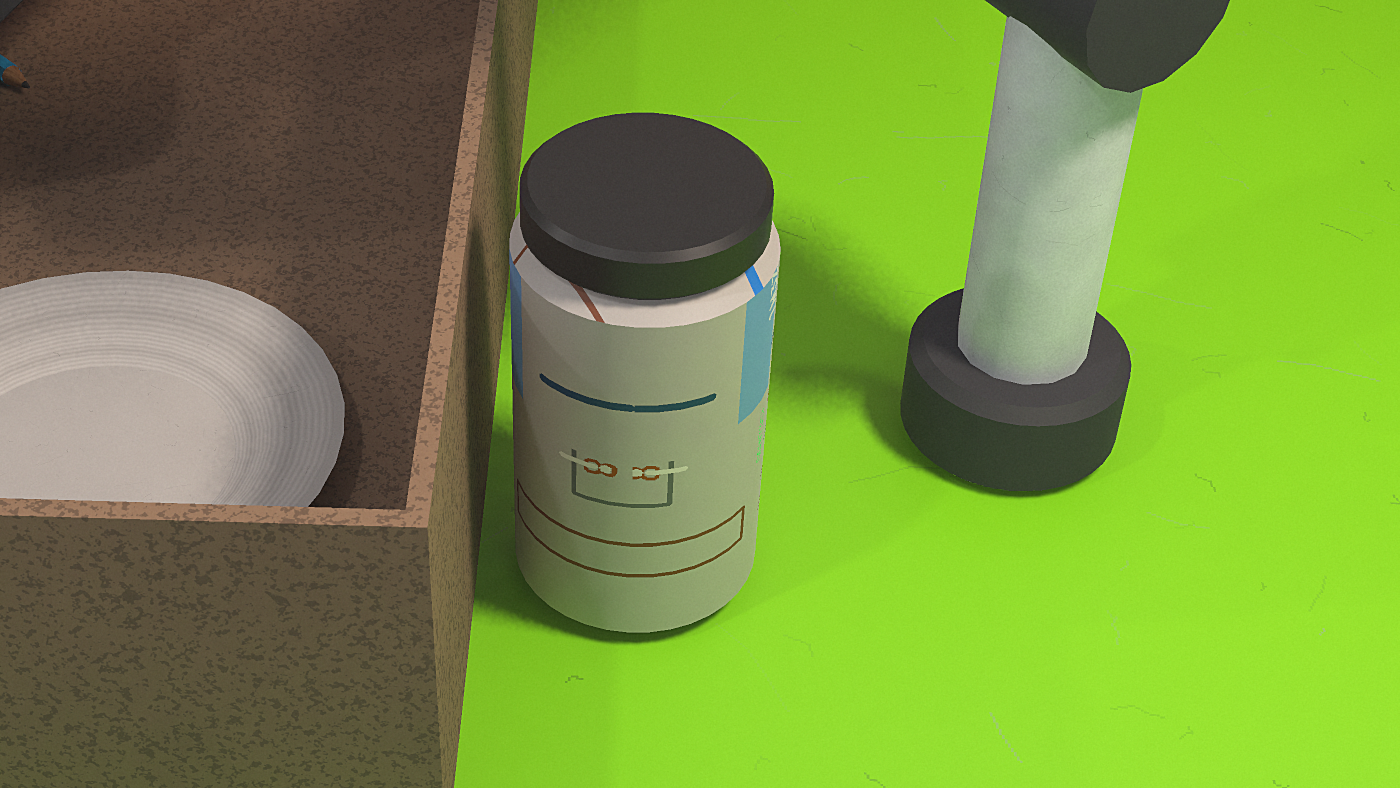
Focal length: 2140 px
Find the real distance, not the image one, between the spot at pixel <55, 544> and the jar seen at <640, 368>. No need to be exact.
roughly 6 inches
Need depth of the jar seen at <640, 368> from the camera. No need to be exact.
roughly 21 inches
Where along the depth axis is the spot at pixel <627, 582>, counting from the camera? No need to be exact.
roughly 23 inches
